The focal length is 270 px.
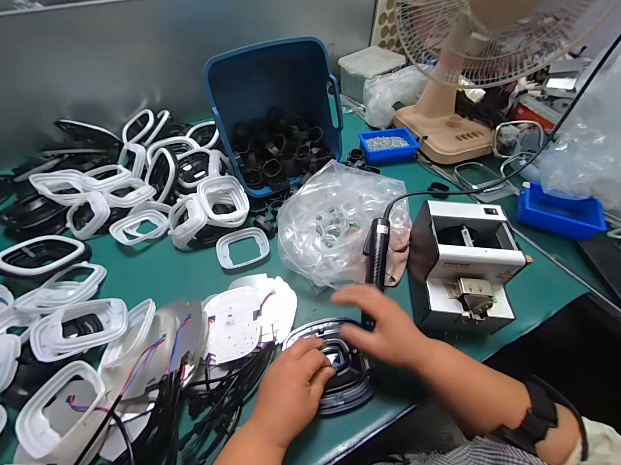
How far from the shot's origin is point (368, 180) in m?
0.57

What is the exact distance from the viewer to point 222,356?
0.42 m

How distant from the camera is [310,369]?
1.163 feet

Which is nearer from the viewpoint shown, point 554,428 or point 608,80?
point 554,428

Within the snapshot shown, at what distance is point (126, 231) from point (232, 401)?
447 millimetres

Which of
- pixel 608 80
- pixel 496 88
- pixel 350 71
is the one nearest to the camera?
pixel 608 80

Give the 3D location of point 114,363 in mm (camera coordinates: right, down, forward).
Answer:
(-320, 213, 437)

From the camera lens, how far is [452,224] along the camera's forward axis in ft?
1.50

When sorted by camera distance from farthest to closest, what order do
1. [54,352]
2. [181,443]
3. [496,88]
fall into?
[496,88]
[54,352]
[181,443]

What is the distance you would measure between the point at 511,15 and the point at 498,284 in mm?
558

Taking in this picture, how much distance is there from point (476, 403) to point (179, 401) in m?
0.41

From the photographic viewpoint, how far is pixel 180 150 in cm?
76.8

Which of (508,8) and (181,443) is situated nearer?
(181,443)

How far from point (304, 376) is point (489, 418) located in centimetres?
22.8

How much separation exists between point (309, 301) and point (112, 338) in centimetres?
33.9

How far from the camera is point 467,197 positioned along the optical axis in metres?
0.68

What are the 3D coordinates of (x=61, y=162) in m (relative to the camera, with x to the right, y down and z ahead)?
(-0.659, -0.185, 0.709)

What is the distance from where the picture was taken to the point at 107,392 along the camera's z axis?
15.92 inches

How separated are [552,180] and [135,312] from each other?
3.009ft

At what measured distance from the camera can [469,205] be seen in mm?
461

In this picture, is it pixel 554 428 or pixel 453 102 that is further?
pixel 453 102

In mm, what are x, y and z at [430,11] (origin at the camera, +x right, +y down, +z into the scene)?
(468, -861, 1042)

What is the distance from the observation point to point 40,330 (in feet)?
1.38
